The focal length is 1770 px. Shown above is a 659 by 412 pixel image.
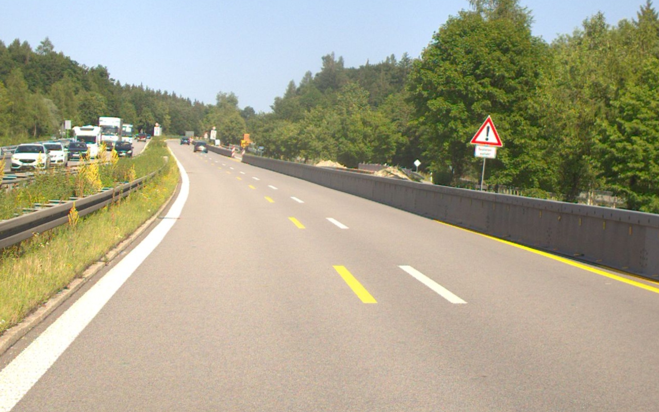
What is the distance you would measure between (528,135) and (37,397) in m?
68.3

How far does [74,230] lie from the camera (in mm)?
24788

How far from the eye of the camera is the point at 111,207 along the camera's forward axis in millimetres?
31705

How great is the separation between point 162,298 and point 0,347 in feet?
17.9

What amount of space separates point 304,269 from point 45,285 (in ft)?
21.6

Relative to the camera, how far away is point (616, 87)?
5330 centimetres

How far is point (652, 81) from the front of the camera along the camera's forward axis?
5137cm

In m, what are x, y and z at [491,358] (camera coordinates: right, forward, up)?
(1.21, 13.26, -1.13)

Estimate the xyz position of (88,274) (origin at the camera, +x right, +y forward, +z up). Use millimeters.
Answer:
(-2687, 19715, -759)

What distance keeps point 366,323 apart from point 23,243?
195 inches

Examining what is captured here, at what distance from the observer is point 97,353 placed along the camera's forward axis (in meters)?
13.4

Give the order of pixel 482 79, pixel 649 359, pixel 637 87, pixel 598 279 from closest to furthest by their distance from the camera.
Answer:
pixel 649 359 < pixel 598 279 < pixel 637 87 < pixel 482 79

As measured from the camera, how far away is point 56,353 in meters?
13.4

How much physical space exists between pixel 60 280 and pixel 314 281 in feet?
13.1

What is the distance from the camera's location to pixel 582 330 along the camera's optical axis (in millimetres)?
15297

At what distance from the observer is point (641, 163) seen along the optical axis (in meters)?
50.5

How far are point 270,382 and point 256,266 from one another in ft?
38.5

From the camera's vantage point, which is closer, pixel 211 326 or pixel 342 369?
pixel 342 369

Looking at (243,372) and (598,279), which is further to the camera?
(598,279)

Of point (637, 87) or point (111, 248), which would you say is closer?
point (111, 248)

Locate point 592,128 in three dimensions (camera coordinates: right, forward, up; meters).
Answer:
(7.87, 53.10, 2.31)

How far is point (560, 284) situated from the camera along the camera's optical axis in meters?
20.5

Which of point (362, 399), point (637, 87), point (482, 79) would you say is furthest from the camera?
point (482, 79)
